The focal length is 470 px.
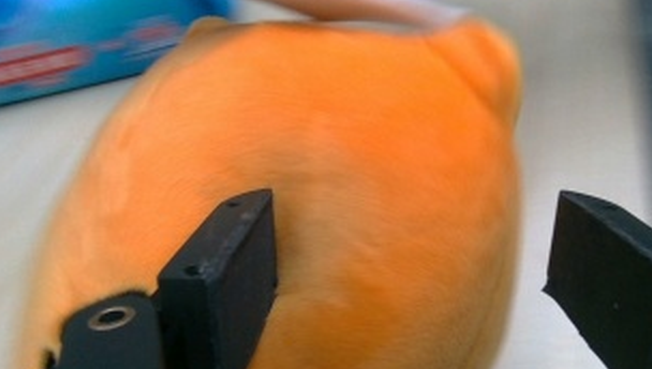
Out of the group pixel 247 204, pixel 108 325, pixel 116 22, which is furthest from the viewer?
pixel 116 22

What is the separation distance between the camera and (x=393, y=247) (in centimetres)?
11.8

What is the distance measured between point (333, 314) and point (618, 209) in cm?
6.1

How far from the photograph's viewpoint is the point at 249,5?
1.054 ft

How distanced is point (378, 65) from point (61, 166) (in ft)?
0.630

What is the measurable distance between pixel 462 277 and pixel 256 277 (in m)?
0.060

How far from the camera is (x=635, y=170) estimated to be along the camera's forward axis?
0.197 m

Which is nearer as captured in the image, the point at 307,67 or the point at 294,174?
the point at 294,174

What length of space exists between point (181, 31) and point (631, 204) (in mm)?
246

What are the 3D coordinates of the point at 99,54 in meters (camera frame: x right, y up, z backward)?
(-0.122, 0.071, -0.268)

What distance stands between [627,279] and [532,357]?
0.100 metres

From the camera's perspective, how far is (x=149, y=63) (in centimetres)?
28.0

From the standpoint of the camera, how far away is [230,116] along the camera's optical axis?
11.5cm

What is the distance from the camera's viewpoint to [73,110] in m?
0.276

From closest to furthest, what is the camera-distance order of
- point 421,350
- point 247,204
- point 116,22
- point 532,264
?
point 247,204, point 421,350, point 532,264, point 116,22

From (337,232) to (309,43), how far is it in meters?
0.061

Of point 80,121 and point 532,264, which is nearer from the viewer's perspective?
point 532,264

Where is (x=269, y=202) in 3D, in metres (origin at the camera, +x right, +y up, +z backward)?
(-0.011, -0.004, -0.095)

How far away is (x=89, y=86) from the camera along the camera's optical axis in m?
0.288

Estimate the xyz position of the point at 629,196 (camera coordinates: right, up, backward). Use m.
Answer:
(0.132, -0.005, -0.190)

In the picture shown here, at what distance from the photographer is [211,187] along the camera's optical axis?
109 millimetres

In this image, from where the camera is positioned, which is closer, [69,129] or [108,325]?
[108,325]

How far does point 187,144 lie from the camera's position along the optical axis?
4.65 inches
